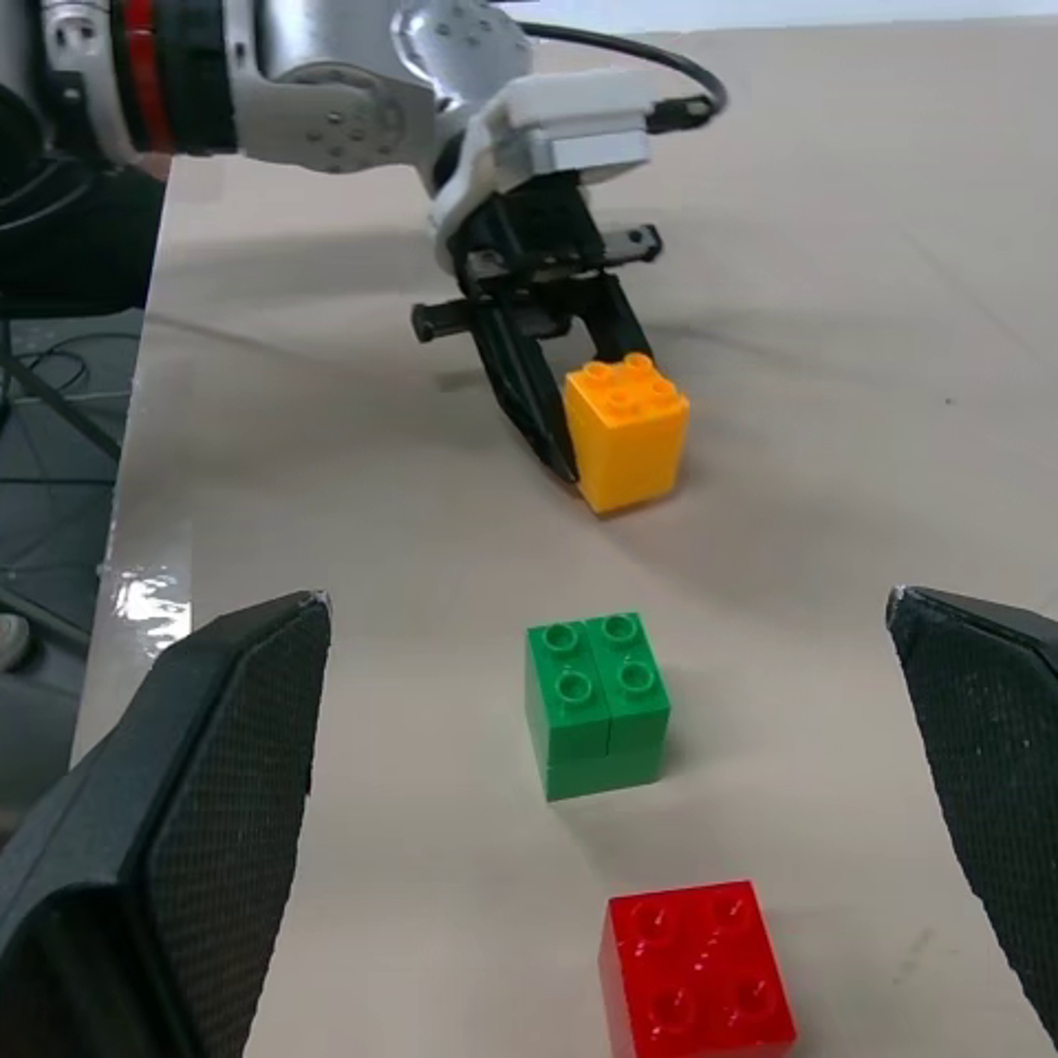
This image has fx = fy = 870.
Tell me how wide the green cube at <624, 662> is. Answer in cm.
=> roughly 1.2 centimetres
Tell me how wide the yellow-orange cube at <624, 413> is. Answer in cm.
=> roughly 3.4 centimetres
Determine the length of the green cube at <624, 662>. Answer in cm.
=> roughly 2.9 centimetres
How far is the yellow-orange cube at <624, 413> from where the picture was taken, in cm?
=> roughly 24.3 centimetres
Which one is less deep in the scene, the green cube at <624, 662> or the red cube at <688, 970>?
=> the red cube
